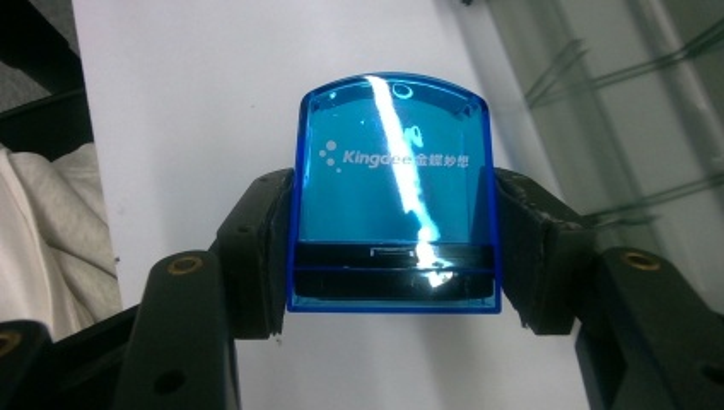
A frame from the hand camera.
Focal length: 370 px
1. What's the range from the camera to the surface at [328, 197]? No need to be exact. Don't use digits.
eighty millimetres
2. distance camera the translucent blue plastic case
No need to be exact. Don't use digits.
eighty millimetres
